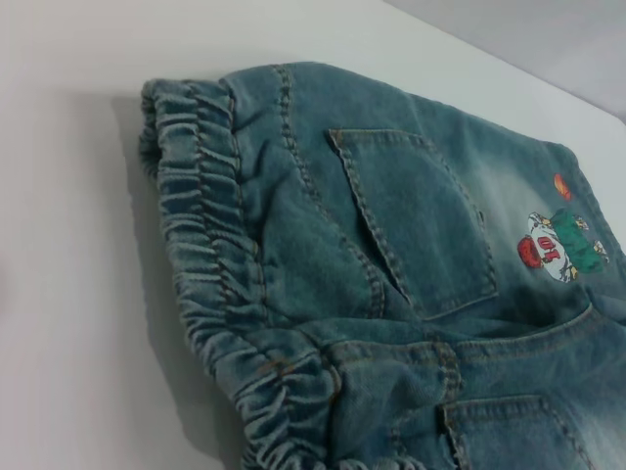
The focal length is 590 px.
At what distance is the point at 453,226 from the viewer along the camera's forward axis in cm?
43.4

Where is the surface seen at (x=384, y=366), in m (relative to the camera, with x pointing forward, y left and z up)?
(0.284, -0.038, -0.061)

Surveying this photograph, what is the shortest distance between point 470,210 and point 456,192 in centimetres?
2.1

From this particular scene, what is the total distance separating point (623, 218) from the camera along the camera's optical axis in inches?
28.55

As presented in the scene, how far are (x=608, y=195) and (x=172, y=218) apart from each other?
63.0cm

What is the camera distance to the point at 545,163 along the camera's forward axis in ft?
2.04

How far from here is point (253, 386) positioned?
0.24 meters

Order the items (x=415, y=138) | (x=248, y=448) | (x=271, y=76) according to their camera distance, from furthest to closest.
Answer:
1. (x=415, y=138)
2. (x=271, y=76)
3. (x=248, y=448)

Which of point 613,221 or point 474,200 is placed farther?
point 613,221

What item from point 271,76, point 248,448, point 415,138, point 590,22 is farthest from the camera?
point 590,22

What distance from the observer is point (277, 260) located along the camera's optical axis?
0.29 meters

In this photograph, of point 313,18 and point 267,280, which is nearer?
point 267,280

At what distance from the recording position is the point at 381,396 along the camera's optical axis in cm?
27.8

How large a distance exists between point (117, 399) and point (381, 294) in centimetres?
14.3

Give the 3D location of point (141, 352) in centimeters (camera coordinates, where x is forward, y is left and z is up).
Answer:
(24.7, 6.8, -4.7)

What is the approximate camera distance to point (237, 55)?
0.37 metres

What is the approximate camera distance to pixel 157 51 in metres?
0.33

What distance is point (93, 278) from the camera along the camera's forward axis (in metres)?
0.25

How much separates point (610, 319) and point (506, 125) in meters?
0.24

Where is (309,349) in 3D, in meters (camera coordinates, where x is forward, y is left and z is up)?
(0.267, -0.002, -0.049)

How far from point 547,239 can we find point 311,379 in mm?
371

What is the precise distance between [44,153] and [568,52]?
1.919ft
